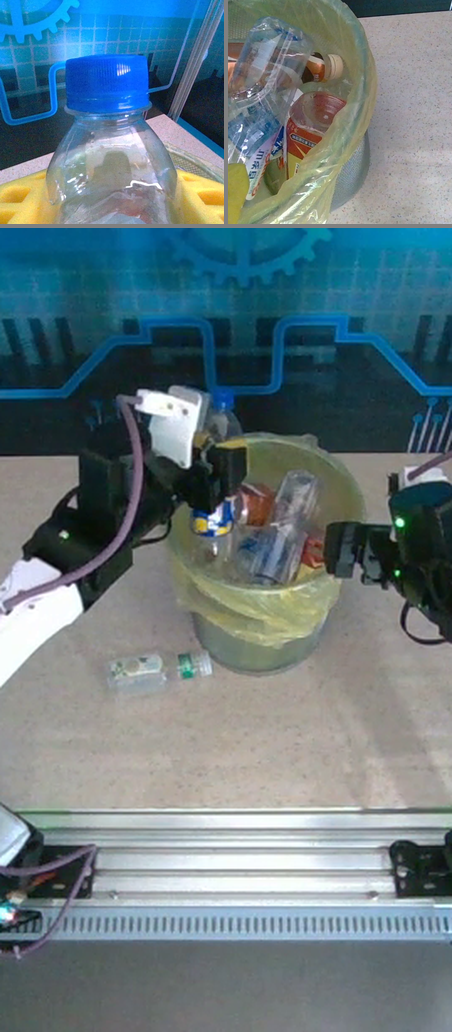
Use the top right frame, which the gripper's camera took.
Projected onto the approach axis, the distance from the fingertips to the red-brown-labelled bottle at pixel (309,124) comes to 92 millimetres.
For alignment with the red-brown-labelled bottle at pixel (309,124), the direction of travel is left.
